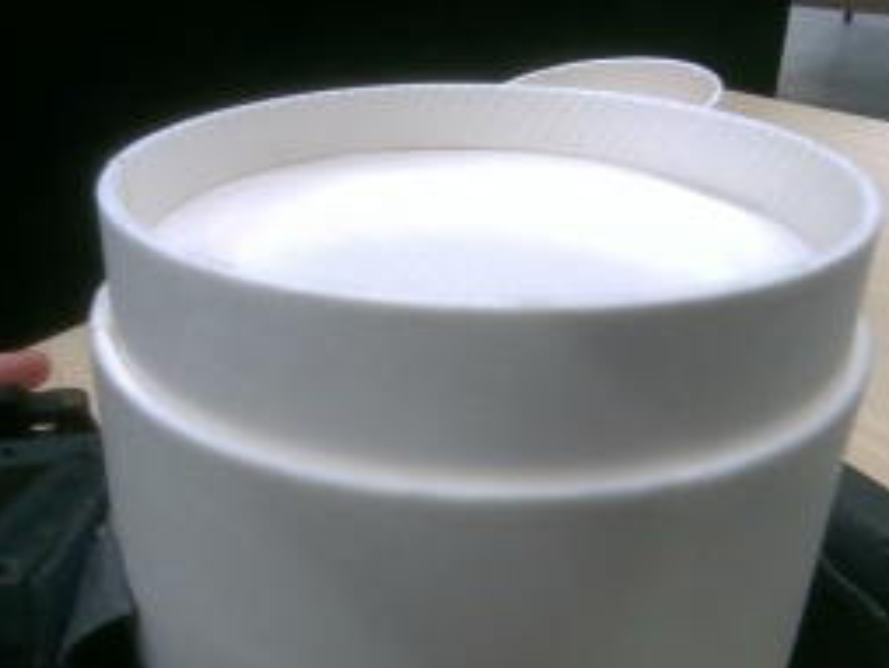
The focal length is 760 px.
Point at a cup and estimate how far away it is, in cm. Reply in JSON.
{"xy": [477, 334], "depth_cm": 4.2}
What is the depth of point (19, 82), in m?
0.501
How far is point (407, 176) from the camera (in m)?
0.086
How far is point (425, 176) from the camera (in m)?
0.086
